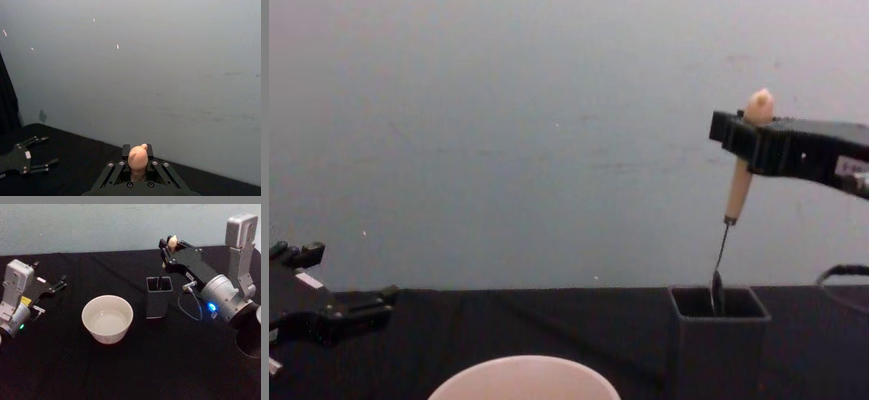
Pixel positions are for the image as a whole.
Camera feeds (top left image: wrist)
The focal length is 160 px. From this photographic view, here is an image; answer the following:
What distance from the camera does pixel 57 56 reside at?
628 millimetres

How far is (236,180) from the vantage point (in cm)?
42.5

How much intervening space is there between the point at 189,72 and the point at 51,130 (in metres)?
0.667

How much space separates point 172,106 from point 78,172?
0.349 meters

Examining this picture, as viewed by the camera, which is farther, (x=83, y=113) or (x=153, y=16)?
(x=83, y=113)

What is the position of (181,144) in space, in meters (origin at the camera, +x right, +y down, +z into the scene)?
(0.156, 0.142, 0.487)

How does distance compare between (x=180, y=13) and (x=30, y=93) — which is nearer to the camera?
(x=180, y=13)

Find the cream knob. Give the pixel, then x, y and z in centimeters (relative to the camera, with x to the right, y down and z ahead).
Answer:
(138,158), at (0.7, 4.9, 12.9)

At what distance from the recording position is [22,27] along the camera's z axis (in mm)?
675

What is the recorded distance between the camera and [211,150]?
0.447m

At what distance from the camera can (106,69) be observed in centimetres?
53.5

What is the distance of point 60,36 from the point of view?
0.588 m

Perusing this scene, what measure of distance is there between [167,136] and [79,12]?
0.487m

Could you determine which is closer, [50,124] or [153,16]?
[153,16]

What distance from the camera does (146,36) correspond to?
17.29 inches

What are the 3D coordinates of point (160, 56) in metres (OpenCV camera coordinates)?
(0.086, -0.113, 0.436)

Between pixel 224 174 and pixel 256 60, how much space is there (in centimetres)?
31.7

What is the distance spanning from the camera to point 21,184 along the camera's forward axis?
45.9 cm
